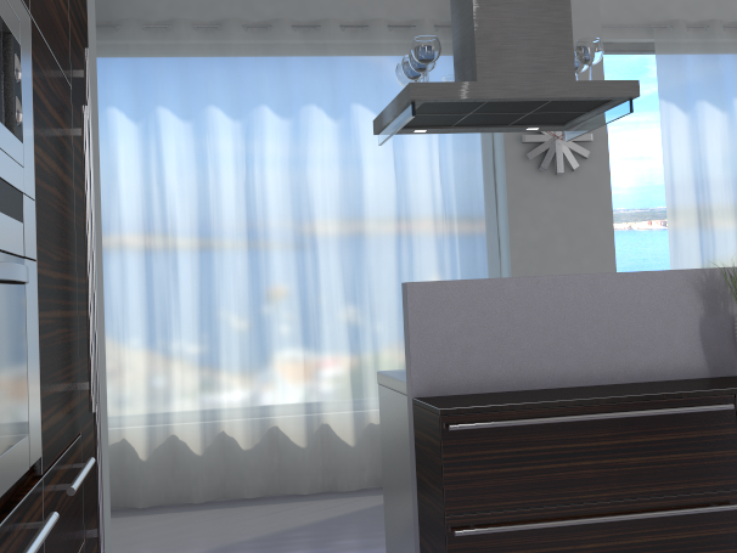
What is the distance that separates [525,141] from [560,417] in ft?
12.4

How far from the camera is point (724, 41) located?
7.60 m

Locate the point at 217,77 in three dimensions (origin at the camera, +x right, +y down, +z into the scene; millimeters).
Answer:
(-992, -1308, 7053)

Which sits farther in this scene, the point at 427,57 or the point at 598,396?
the point at 427,57

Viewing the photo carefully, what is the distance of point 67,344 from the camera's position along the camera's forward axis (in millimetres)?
2866

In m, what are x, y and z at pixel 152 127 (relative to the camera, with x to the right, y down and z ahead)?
(-1.39, -0.97, 6.97)

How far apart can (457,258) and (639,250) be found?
139 centimetres

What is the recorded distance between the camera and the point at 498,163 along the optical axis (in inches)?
292

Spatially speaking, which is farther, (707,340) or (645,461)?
(707,340)

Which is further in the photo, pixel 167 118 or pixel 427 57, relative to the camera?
pixel 167 118

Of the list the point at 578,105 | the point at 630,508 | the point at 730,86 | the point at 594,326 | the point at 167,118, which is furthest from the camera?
the point at 730,86

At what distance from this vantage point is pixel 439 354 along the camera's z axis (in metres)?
4.21

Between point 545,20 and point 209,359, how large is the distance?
350cm

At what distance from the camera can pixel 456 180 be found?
24.0 ft

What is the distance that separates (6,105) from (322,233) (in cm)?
503

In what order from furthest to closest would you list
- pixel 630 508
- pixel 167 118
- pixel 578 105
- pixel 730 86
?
1. pixel 730 86
2. pixel 167 118
3. pixel 578 105
4. pixel 630 508

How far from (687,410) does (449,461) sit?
2.86ft

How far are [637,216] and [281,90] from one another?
8.87 ft

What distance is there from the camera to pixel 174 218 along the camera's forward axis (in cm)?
698

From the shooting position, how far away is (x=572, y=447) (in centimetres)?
379

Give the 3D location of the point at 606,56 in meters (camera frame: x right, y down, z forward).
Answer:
(1.72, -1.59, 7.68)

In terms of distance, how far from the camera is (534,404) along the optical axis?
12.4ft

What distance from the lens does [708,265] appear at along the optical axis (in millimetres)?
7545
